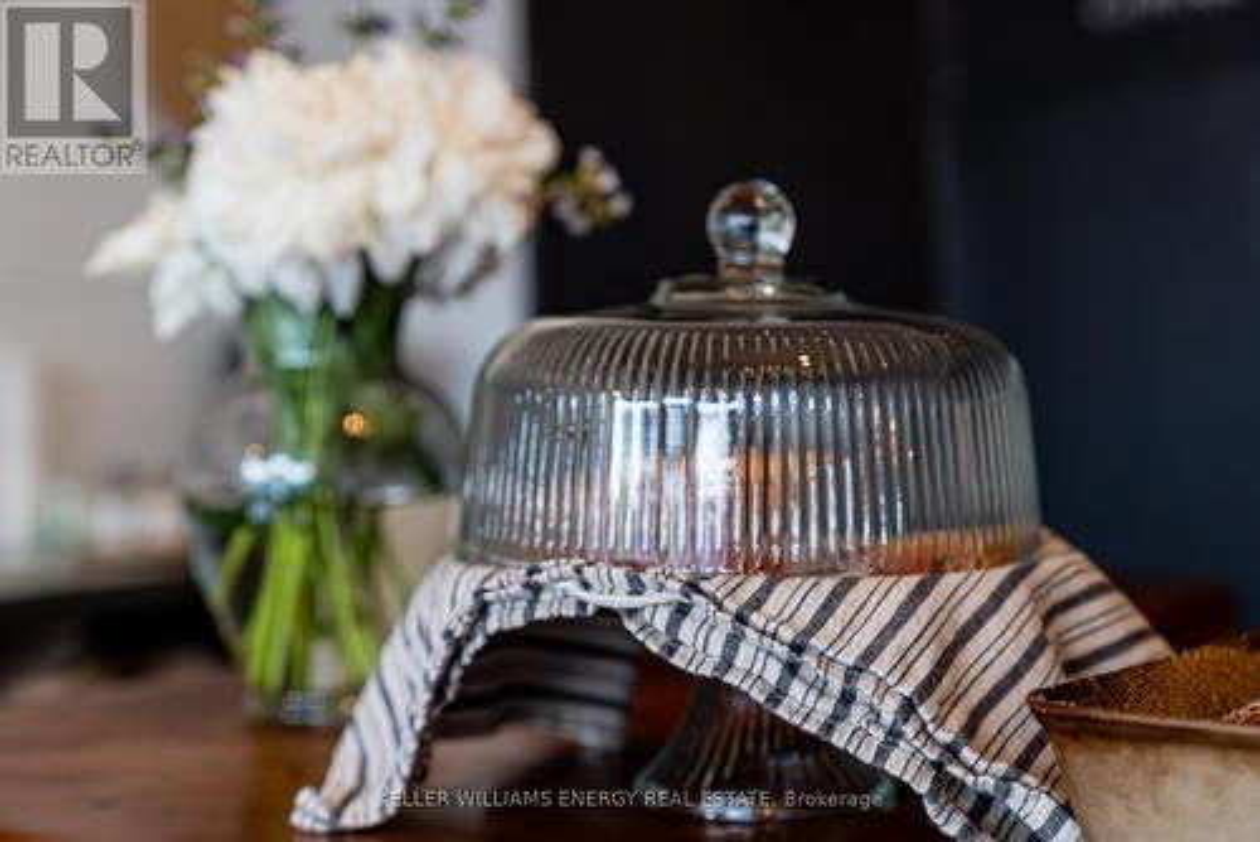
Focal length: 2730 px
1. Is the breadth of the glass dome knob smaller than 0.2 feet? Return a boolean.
True
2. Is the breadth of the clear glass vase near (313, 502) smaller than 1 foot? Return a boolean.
True
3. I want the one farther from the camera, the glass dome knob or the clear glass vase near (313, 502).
The clear glass vase.
